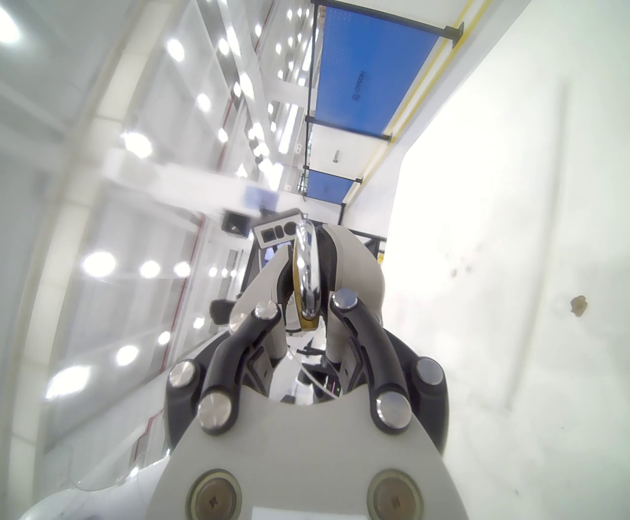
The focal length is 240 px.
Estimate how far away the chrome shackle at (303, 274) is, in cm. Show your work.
Physical size ≈ 1.2 cm
Opposite edges: (293, 275), (320, 274)
Size in the image = √((320 - 293)² + (275 - 274)²) = 27 px
Depth = focal length · physical size / size in the image = 240 · 1.2 / 27 = 10.7 cm
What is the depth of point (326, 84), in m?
2.538
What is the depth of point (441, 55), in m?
1.870
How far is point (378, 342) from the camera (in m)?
0.075
